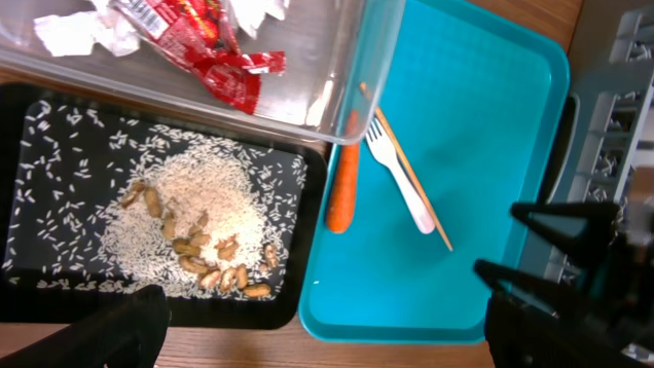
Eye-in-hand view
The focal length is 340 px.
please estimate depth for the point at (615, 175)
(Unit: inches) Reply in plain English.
Along the camera's viewing axis, the point at (615, 175) is 14.9 inches out.

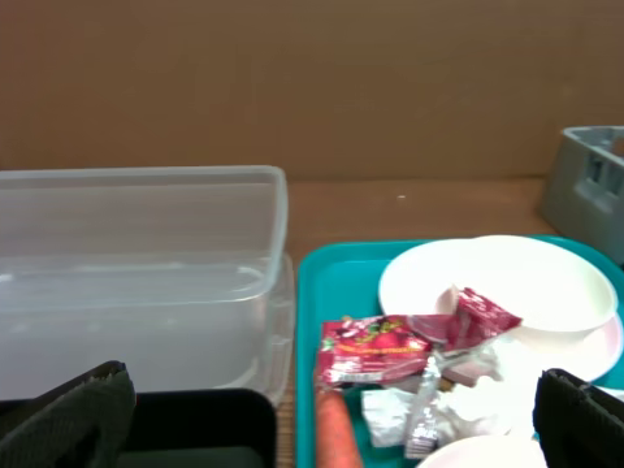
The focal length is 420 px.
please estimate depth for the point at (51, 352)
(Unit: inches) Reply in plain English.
Along the camera's viewing axis, the point at (51, 352) is 10.4 inches out.

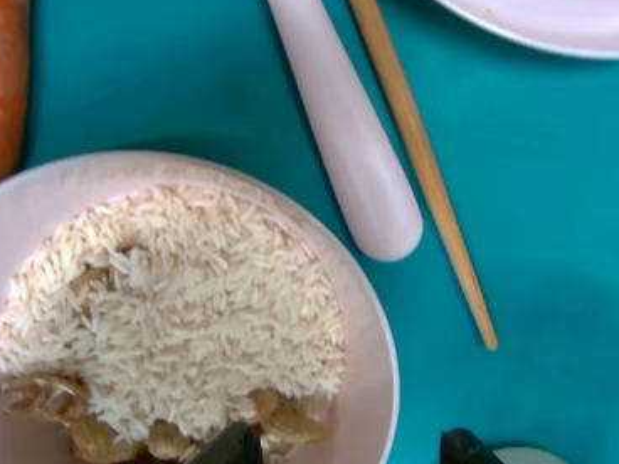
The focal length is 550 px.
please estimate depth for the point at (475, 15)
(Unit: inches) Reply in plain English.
Along the camera's viewing axis, the point at (475, 15) is 5.6 inches out.

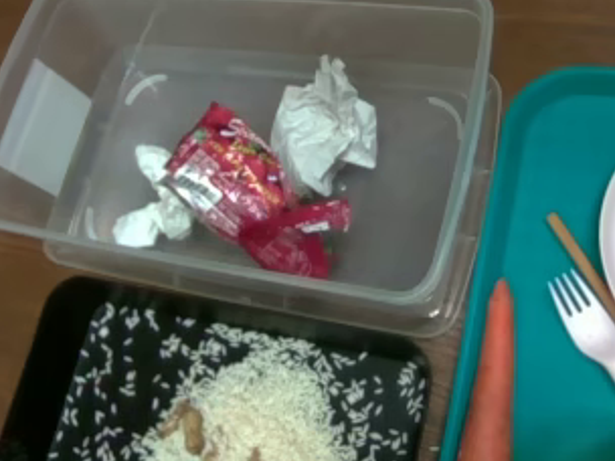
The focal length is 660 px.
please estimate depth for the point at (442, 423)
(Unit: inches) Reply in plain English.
Along the camera's viewing axis, the point at (442, 423) is 15.2 inches out.

